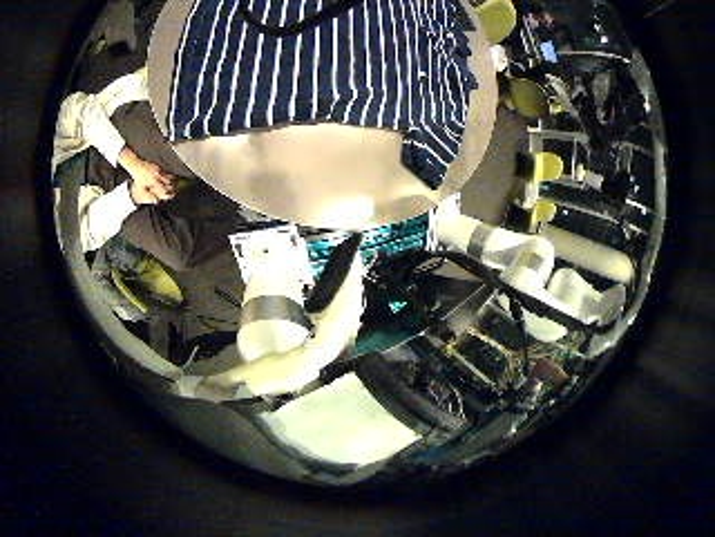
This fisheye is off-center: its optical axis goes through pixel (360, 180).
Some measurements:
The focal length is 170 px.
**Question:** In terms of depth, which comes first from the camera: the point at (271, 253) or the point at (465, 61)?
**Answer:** The point at (271, 253).

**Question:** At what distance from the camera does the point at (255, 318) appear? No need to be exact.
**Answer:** 138mm.

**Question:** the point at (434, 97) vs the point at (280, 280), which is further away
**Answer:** The point at (434, 97).

